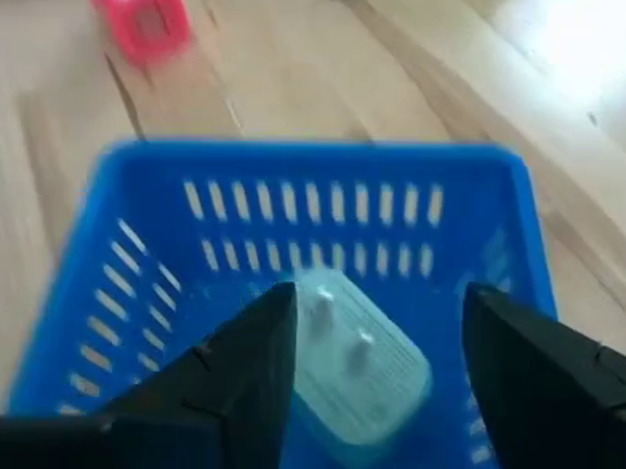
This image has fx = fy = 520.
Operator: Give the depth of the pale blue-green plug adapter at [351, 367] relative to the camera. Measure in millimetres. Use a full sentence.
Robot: The pale blue-green plug adapter at [351, 367] lies at roughly 124 mm from the camera.
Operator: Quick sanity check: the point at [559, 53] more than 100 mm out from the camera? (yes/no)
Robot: Yes.
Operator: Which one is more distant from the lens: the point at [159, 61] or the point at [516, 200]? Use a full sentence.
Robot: For the point at [159, 61] versus the point at [516, 200], the deeper object is the point at [159, 61].
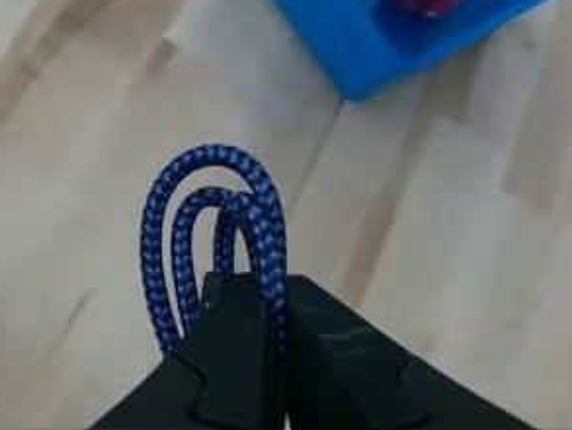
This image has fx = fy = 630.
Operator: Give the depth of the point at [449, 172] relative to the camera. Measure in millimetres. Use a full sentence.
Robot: The point at [449, 172] lies at roughly 308 mm from the camera.
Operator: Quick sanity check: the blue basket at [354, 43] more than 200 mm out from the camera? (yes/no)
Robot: Yes.
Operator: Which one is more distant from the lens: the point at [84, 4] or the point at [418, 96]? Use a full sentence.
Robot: For the point at [84, 4] versus the point at [418, 96], the deeper object is the point at [418, 96].
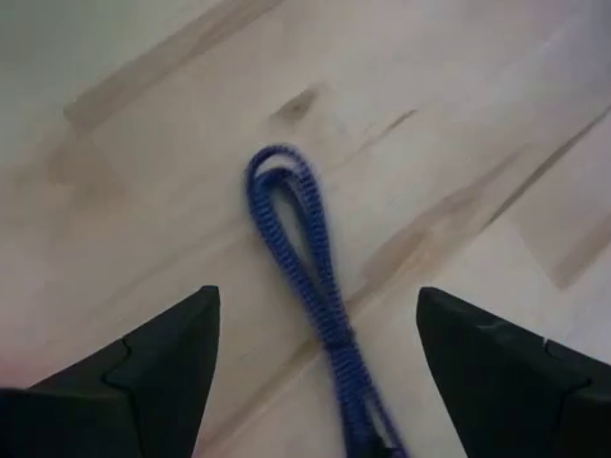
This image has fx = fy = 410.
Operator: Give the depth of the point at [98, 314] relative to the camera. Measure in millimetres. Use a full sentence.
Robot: The point at [98, 314] lies at roughly 130 mm from the camera.
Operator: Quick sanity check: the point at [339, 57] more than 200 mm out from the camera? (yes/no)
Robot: No.
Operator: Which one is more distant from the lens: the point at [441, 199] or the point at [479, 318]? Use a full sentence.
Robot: For the point at [441, 199] versus the point at [479, 318], the deeper object is the point at [441, 199].
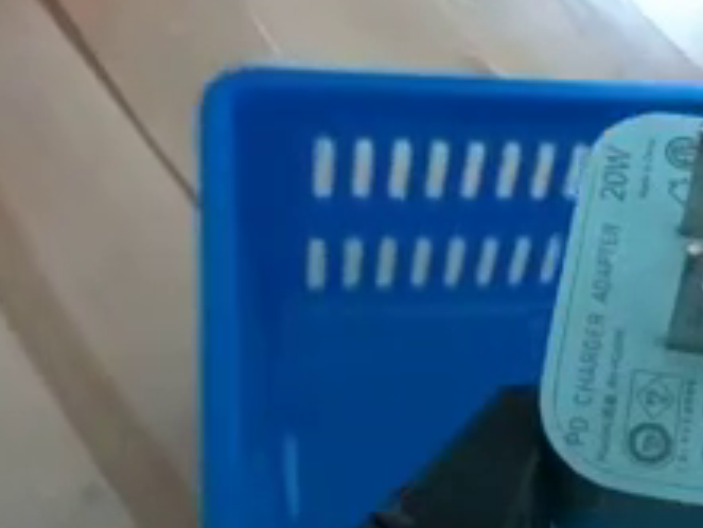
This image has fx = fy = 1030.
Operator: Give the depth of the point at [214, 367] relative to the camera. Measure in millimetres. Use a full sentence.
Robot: The point at [214, 367] lies at roughly 154 mm from the camera.
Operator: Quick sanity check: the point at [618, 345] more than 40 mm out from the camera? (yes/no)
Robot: Yes.
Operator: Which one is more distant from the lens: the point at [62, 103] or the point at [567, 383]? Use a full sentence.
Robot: For the point at [62, 103] versus the point at [567, 383], the deeper object is the point at [62, 103].
